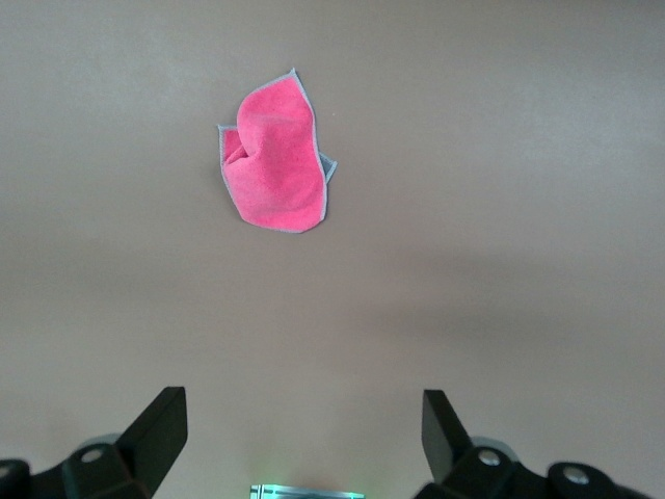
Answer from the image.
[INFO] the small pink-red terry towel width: 132 mm.
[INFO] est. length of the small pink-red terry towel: 192 mm.
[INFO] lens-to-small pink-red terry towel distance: 511 mm.
